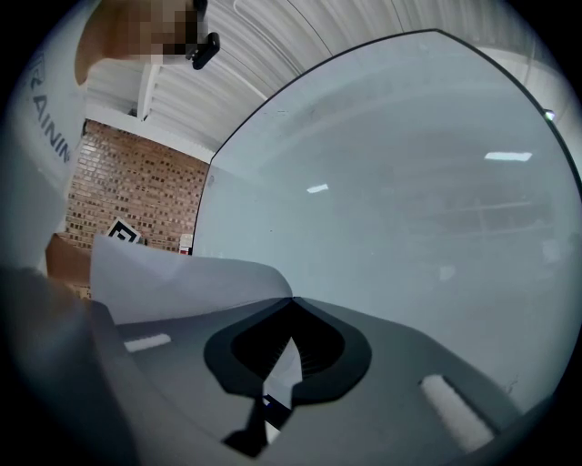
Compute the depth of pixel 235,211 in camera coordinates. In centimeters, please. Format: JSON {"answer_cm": 35.4}
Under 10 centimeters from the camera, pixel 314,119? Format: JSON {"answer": false}
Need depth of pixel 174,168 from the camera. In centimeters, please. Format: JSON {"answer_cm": 125.5}
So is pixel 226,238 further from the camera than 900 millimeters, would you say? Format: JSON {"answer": false}
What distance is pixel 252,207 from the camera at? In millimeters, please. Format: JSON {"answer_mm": 306}
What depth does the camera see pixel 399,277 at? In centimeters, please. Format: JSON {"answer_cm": 11.8}
